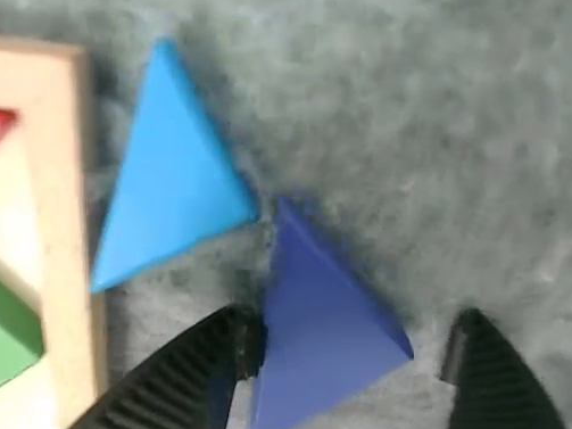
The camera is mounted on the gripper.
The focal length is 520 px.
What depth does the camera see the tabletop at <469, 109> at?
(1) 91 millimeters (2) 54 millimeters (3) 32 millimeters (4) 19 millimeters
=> (1) 91 millimeters
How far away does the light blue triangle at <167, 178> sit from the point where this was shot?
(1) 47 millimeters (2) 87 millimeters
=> (2) 87 millimeters
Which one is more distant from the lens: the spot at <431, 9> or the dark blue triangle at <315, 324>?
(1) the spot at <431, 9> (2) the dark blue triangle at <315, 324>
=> (2) the dark blue triangle at <315, 324>
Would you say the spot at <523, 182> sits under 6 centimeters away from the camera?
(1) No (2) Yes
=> (1) No
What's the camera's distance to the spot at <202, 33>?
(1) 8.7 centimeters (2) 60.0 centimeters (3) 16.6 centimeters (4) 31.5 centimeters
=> (1) 8.7 centimeters
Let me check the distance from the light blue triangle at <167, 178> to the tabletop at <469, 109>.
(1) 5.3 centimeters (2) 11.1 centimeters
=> (1) 5.3 centimeters
